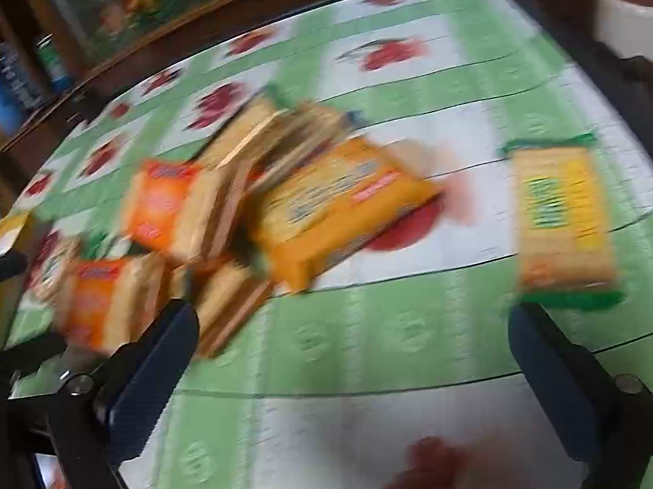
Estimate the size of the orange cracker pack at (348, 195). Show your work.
Real size ≈ 9.1 cm
Endpoints: (266, 255), (398, 160)
Size in pixels = √((398 - 266)² + (255 - 160)²) = 163 px
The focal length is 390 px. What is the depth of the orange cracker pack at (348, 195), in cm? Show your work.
Depth = focal length · real size / size in pixels = 390 · 9.1 / 163 = 21.8 cm
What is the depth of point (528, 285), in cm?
14.1
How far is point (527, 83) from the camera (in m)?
0.26
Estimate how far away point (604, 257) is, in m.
0.14
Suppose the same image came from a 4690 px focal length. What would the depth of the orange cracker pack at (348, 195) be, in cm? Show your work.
Depth = focal length · real size / size in pixels = 4690 · 9.1 / 163 = 261.8 cm
